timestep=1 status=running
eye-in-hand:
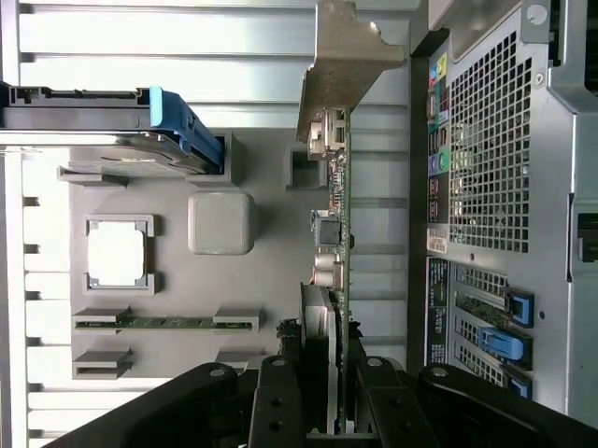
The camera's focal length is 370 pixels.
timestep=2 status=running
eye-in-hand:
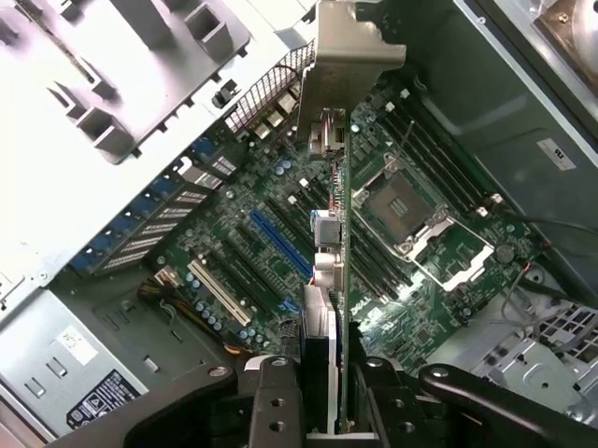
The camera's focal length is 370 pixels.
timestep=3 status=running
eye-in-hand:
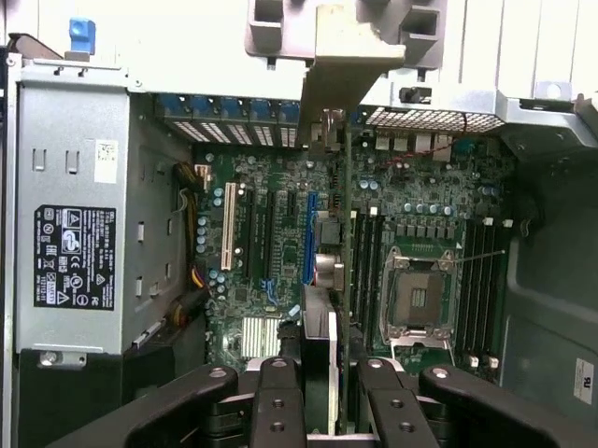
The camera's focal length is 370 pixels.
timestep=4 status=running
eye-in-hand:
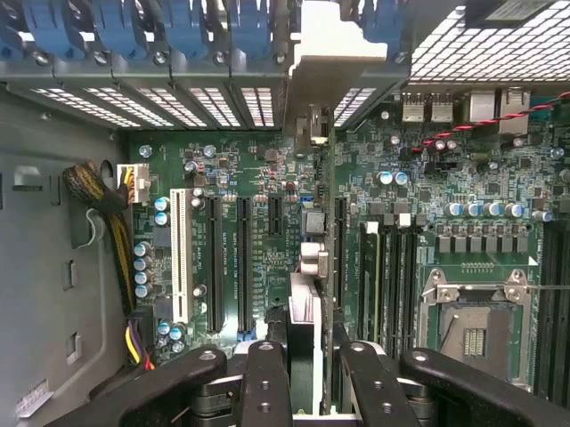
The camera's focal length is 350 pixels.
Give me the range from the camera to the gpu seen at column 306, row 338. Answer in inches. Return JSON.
{"answer_in": 4.8}
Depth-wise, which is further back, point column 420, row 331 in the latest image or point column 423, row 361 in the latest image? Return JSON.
{"answer": "point column 420, row 331 in the latest image"}
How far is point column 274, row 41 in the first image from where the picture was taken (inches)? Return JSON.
{"answer_in": 12.1}
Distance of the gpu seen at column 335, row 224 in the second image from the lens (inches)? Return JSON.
{"answer_in": 5.5}
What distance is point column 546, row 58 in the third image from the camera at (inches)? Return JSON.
{"answer_in": 15.3}
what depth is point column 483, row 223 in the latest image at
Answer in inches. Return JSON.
{"answer_in": 9.1}
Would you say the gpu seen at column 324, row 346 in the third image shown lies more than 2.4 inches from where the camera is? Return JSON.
{"answer": true}
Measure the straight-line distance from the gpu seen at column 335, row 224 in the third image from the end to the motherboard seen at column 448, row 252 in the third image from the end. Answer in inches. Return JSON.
{"answer_in": 11.5}
